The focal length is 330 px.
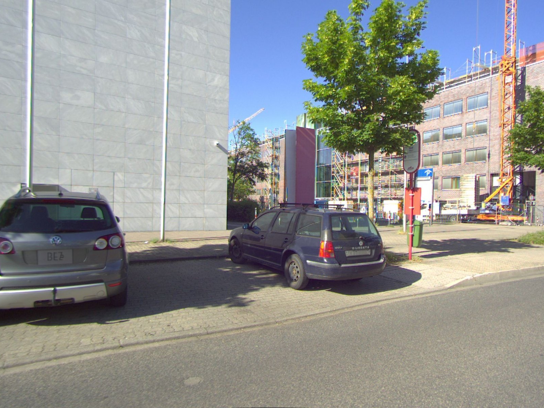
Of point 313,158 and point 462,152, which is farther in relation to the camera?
point 462,152

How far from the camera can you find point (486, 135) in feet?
131

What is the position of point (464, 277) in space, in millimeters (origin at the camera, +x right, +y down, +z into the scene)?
(4073, 1497, 7061)

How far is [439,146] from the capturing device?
148 ft

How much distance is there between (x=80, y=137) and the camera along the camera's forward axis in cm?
1302

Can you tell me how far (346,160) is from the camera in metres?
60.0

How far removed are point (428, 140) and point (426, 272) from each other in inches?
1729

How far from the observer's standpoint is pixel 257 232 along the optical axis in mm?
7242

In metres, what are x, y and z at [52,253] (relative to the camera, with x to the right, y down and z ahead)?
(-2.73, 0.59, 4.16)

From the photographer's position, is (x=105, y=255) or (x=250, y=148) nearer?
(x=105, y=255)

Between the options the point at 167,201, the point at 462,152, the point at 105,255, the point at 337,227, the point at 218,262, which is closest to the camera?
the point at 105,255

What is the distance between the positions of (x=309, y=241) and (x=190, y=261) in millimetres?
3275

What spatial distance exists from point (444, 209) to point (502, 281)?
30.5 meters

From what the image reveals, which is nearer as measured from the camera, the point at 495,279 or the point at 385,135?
the point at 495,279

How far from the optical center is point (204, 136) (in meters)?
15.6

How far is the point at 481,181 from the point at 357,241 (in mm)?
42054

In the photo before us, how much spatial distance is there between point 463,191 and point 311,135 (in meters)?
20.7

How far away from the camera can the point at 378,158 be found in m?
50.2

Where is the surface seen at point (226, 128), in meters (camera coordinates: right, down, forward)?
(-2.21, -3.51, 16.17)

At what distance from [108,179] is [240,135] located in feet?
118

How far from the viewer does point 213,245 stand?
977cm

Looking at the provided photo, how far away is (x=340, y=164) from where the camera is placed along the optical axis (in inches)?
2415

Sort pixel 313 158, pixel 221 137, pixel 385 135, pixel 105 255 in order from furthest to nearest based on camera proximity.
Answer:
pixel 313 158
pixel 221 137
pixel 385 135
pixel 105 255
